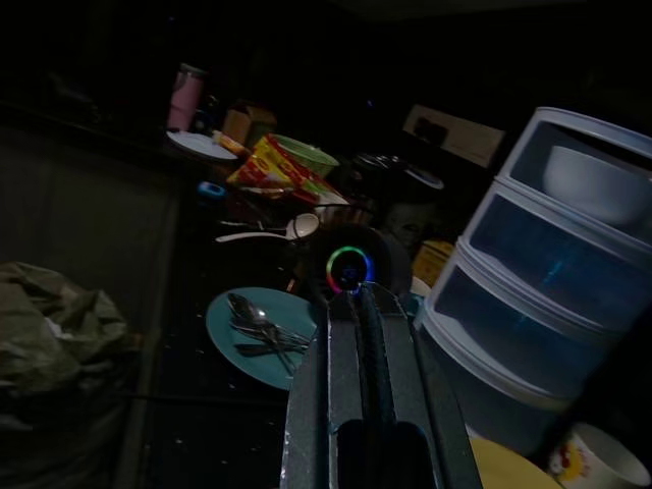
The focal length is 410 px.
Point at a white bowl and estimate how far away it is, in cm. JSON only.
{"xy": [598, 187], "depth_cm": 43.2}
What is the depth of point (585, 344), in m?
0.449
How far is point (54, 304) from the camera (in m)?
1.041
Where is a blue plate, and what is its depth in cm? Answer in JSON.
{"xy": [286, 310], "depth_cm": 62.5}
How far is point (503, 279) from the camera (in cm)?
46.8
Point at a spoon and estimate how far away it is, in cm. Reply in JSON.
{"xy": [304, 224], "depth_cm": 89.1}
